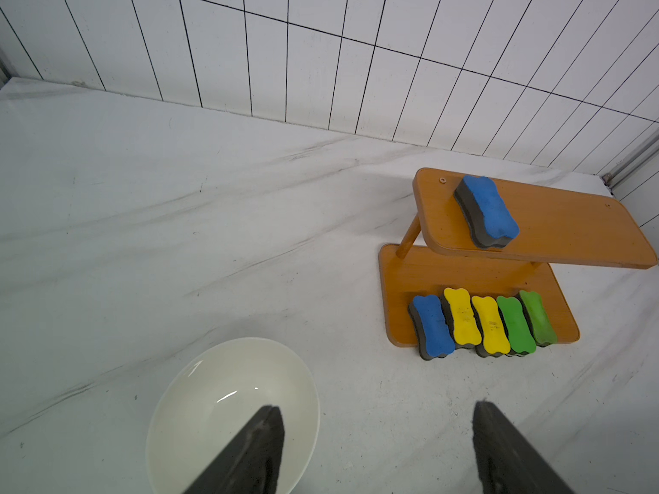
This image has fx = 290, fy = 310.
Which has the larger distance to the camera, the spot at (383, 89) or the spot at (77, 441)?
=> the spot at (383, 89)
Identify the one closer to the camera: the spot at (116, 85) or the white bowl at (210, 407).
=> the white bowl at (210, 407)
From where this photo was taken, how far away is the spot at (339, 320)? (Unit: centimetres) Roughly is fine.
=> 34 cm
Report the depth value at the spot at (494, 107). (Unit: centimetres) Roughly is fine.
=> 52 cm
